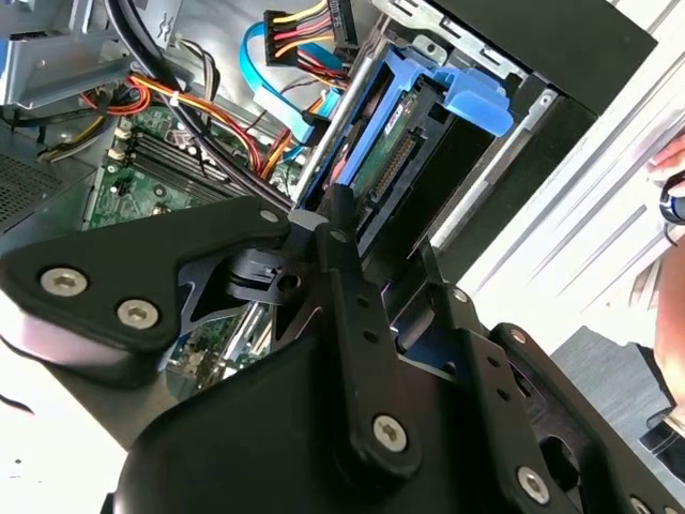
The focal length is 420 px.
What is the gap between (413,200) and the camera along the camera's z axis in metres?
0.133

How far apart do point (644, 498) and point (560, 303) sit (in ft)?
1.399

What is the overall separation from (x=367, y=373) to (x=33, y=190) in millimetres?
356

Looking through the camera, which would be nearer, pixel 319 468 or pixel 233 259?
pixel 319 468

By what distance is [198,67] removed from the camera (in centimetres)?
34.2

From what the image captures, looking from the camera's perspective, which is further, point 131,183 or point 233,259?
point 131,183

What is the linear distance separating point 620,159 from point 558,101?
242 millimetres

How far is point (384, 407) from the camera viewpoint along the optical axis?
0.223ft

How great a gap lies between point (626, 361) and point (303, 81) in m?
1.834

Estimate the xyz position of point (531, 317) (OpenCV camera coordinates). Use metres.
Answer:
(0.214, 0.071, 0.474)

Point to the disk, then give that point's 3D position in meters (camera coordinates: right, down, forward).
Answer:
(412,140), at (0.022, -0.034, 0.128)

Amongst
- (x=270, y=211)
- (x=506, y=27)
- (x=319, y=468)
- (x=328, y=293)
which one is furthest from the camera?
(x=506, y=27)

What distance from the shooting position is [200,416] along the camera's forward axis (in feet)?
0.198

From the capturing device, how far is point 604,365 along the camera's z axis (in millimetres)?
1662

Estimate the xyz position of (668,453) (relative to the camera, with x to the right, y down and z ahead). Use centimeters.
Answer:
(38.0, 23.1, 48.7)

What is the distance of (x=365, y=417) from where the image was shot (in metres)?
0.064

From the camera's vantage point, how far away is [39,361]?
63 mm

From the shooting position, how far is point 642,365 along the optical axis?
166.5 centimetres
